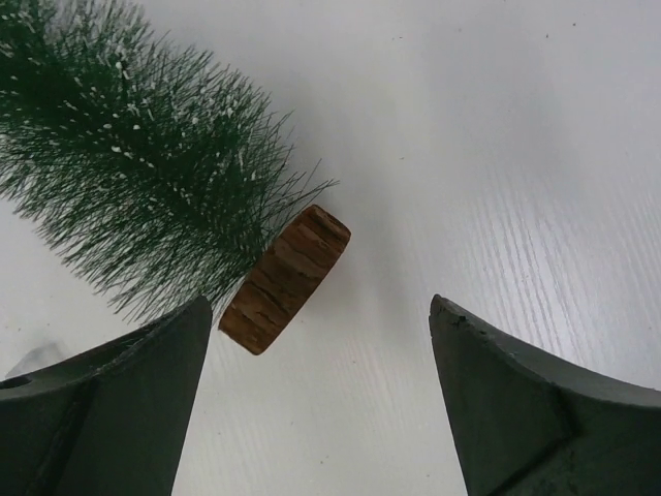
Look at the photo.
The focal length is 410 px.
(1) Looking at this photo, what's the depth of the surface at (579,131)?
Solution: 22.1 centimeters
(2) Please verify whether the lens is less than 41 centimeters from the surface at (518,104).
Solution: yes
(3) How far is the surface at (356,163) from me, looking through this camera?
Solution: 24.8 centimeters
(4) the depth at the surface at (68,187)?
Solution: 21.1 centimeters
